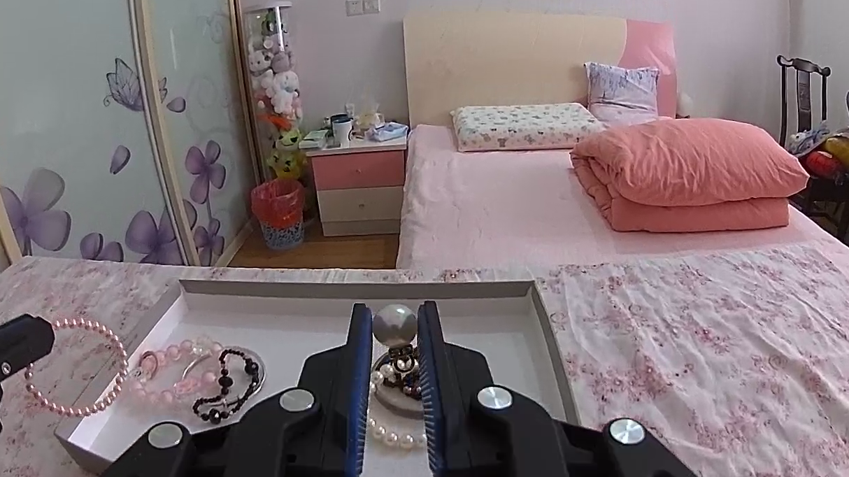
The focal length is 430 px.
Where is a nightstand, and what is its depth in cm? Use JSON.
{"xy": [359, 181], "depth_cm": 201.5}
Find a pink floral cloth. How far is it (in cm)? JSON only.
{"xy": [724, 364], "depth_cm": 24.6}
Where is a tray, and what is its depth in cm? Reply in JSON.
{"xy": [289, 320], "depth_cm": 35.9}
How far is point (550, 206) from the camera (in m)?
1.25
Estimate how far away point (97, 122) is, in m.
1.13
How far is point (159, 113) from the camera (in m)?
1.43
